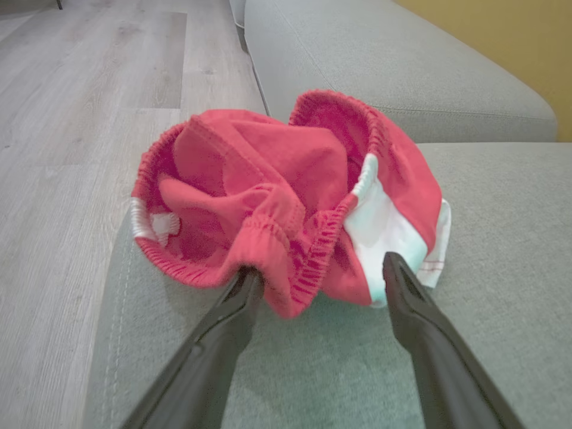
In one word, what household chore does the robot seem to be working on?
Laundry
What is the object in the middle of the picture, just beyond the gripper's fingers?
It is a crumpled red and white piece of clothing with an elastic waistband.
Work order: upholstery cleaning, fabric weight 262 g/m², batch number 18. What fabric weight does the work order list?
262 g/m²
Farther one, the seat seen at (566, 249) or the spot at pixel (63, 397)?
the spot at pixel (63, 397)
Compare the depth of the spot at pixel (454, 313) and the spot at pixel (539, 253); which is closer to the camera?
the spot at pixel (454, 313)
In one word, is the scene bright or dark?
Bright
